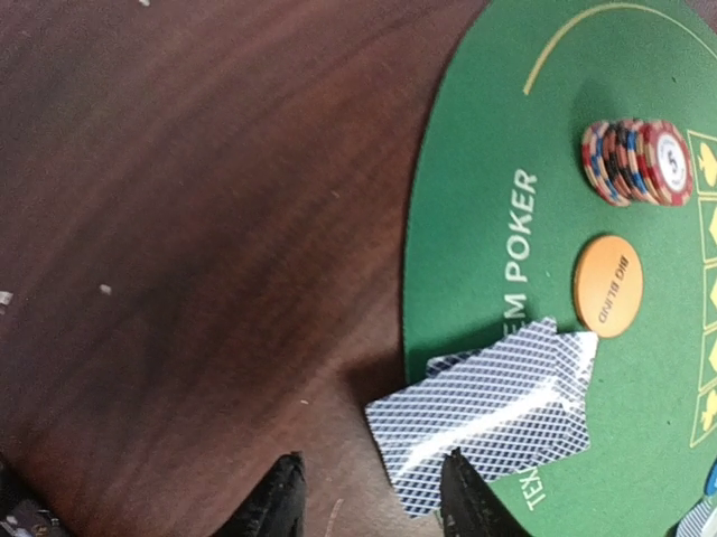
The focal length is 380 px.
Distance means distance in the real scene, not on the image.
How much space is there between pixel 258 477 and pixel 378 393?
0.195 feet

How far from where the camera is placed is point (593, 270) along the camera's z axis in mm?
152

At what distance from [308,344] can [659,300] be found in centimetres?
18.8

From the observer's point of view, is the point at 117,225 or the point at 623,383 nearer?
the point at 117,225

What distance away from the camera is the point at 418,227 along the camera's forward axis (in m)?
0.14

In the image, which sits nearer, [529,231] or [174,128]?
[174,128]

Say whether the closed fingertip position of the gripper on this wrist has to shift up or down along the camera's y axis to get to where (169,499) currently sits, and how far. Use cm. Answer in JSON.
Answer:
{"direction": "down", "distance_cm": 3.9}

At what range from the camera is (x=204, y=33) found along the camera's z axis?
0.390ft

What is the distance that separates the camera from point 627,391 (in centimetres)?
16.6

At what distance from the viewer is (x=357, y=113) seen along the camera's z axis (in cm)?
13.3

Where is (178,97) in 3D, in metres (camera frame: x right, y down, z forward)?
(-0.072, -0.069, 0.119)

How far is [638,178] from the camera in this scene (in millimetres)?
130

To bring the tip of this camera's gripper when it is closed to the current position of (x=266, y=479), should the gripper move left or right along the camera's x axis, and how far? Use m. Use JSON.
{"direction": "left", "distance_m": 0.025}

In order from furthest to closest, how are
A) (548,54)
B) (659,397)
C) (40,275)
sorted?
(659,397)
(548,54)
(40,275)

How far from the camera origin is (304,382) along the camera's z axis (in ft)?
0.44

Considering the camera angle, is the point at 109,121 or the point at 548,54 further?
the point at 548,54

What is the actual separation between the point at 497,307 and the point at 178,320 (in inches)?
4.81

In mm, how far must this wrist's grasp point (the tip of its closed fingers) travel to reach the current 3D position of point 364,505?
63

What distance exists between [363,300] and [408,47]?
106mm

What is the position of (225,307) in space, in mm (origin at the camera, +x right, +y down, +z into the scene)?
(-51, 10, 127)

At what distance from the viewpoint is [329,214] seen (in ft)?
0.44

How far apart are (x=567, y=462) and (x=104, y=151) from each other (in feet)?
0.82

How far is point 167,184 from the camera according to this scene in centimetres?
12.0

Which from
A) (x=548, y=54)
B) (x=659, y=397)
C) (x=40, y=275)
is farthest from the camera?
(x=659, y=397)

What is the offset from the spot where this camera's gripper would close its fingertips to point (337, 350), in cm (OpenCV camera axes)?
(-1.2, -2.6, 4.2)

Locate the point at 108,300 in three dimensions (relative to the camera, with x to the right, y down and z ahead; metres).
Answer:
(-0.097, 0.008, 0.117)

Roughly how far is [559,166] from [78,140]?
20.3cm
